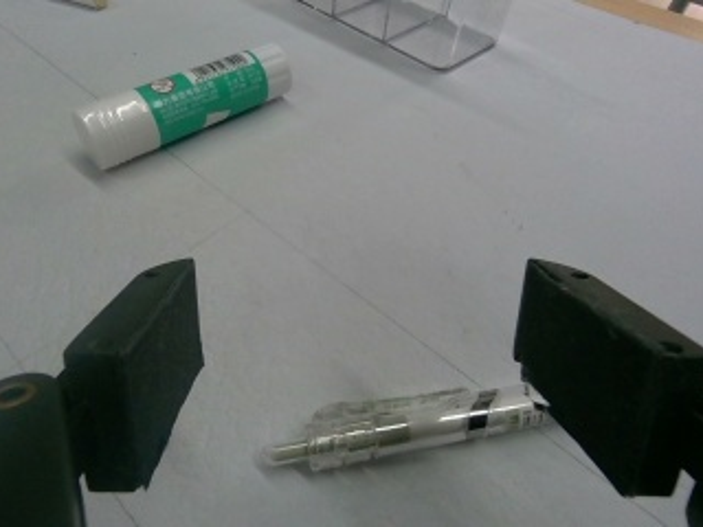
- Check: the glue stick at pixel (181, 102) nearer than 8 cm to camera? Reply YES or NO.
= NO
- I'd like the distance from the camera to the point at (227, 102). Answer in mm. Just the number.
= 205
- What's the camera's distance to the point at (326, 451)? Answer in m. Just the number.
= 0.123
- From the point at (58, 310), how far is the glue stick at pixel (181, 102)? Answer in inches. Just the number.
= 3.8
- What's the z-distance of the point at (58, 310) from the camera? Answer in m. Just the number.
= 0.148
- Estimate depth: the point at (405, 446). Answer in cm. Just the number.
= 12.7
